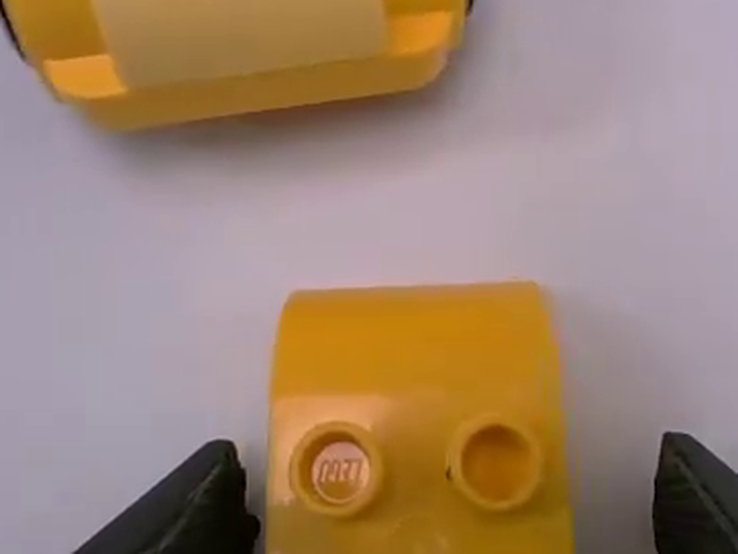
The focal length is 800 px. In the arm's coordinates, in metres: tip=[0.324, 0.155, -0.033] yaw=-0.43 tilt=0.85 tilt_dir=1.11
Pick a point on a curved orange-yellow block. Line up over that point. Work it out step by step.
Curved orange-yellow block: at (420, 510)
Where the gripper would land: (452, 483)
Error right in the image ~ -0.004 m
Error up in the image ~ -0.003 m
Image right, in the arm's axes = (cos(yaw), sin(yaw)) = (cos(-0.43), sin(-0.43)) = (0.909, -0.417)
Image up, in the arm's axes = (-sin(yaw), cos(yaw)) = (0.417, 0.909)
Move = error right * image right + error up * image up = -0.004 * (0.909, -0.417) + (-0.003) * (0.417, 0.909) = (-0.005, -0.001) m
New position = tip + move = (0.324, 0.155) + (-0.005, -0.001) = (0.319, 0.154) m
Length of the move = sqrt((-0.005)**2 + (-0.001)**2) = 0.005 m
Lined up before moving (within 0.02 m)? 0.005 < 0.02, so yes
